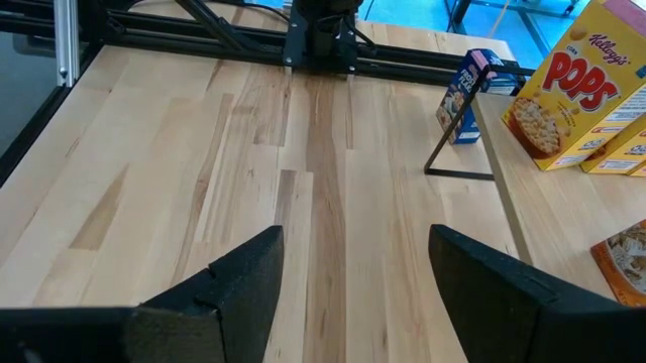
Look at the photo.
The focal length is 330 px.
Which is nearer the fingertip pads, the yellow box near (620, 155) or the orange box near (620, 252)?
[a] the orange box
[b] the yellow box
[a] the orange box

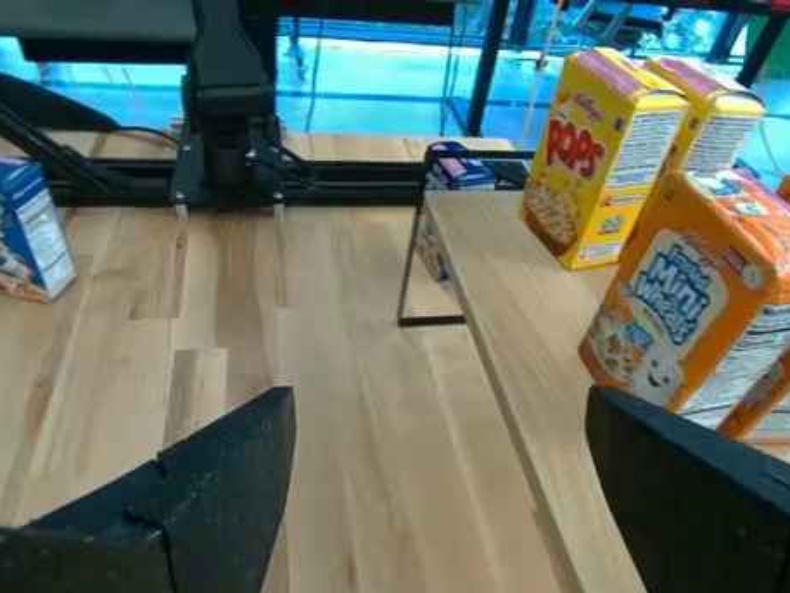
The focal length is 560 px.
Which is nearer the fingertip pads, the orange cereal box near (732, 274) or the yellow box near (726, 109)?
[a] the yellow box
[b] the orange cereal box
[b] the orange cereal box

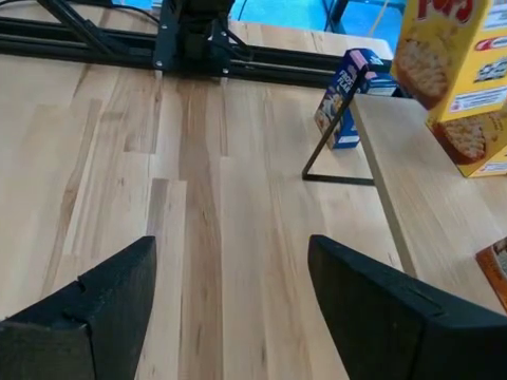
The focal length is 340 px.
Which is nearer the fingertip pads, the orange box near (506, 260) or the yellow box near (487, 140)?
[a] the yellow box
[b] the orange box
[b] the orange box

